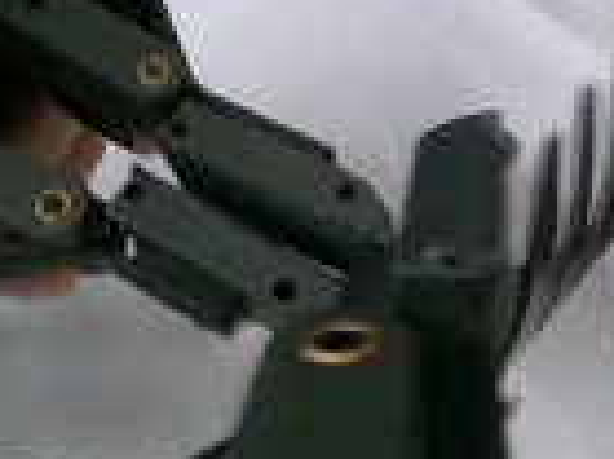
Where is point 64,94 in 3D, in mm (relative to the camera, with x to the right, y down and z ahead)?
(-44, -25, 185)

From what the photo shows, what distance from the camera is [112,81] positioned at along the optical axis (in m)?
0.160

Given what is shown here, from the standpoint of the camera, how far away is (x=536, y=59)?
0.900 feet

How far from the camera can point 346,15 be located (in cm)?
34.7

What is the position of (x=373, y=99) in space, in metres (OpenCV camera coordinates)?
(0.022, -0.042, 0.307)

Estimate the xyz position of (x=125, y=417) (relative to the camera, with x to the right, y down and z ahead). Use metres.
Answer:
(-0.047, 0.050, 0.281)

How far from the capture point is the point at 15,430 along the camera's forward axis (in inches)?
12.06

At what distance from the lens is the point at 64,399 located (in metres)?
0.302

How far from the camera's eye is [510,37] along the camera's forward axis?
0.288m

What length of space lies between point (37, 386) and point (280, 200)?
0.618 feet

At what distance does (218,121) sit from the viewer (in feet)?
0.512

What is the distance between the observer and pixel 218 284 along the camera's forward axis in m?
0.142

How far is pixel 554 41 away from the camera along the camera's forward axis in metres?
0.274
